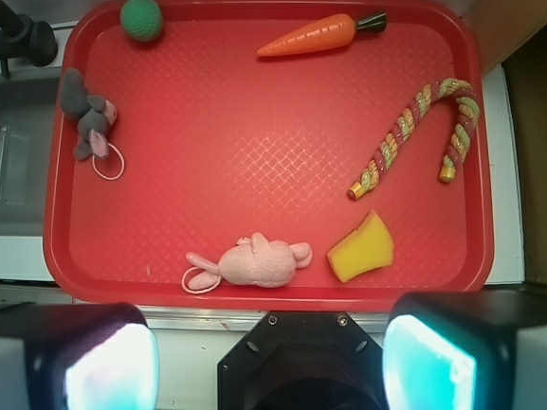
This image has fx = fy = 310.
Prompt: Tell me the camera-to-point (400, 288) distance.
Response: Estimated at 30.6 cm.

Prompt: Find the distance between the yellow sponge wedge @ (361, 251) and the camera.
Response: That's 29.0 cm.

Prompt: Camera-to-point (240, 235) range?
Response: Its depth is about 30.7 cm.

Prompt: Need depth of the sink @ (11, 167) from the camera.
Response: Estimated at 32.6 cm.

